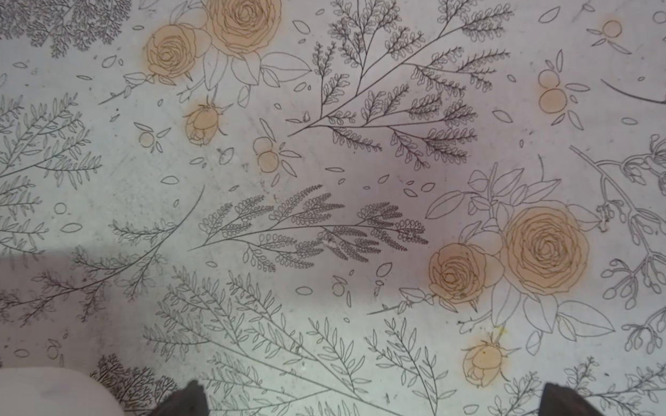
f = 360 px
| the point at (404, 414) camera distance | 16.8 cm. |
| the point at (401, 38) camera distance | 17.7 cm. |
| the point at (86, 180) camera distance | 19.5 cm. |
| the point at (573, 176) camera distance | 16.2 cm. |
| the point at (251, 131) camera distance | 18.5 cm. |
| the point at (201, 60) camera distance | 19.0 cm. |
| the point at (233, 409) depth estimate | 18.0 cm. |
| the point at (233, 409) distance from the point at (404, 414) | 8.3 cm. |
